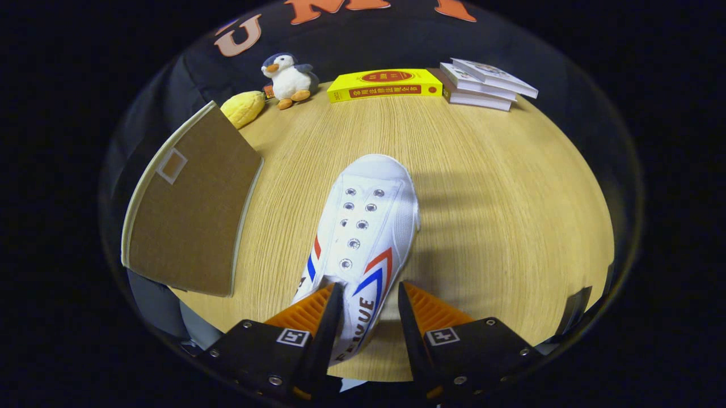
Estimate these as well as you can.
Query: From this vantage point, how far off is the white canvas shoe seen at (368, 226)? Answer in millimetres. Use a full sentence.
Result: The range from the camera to the white canvas shoe seen at (368, 226) is 142 mm.
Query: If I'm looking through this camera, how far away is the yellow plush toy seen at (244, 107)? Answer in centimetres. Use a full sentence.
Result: The estimated depth of the yellow plush toy seen at (244, 107) from the camera is 35.8 cm.
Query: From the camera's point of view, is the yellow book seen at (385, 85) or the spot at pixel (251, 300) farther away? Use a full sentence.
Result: In this photo, of the spot at pixel (251, 300) and the yellow book seen at (385, 85), the more distant one is the yellow book seen at (385, 85).
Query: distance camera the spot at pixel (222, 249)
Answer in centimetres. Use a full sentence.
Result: From where the picture was taken, the spot at pixel (222, 249) is about 17.7 cm away.
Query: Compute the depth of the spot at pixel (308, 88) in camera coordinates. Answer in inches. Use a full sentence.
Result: Looking through the camera, the spot at pixel (308, 88) is about 14.9 in away.
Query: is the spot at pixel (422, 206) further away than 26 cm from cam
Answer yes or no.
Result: No.
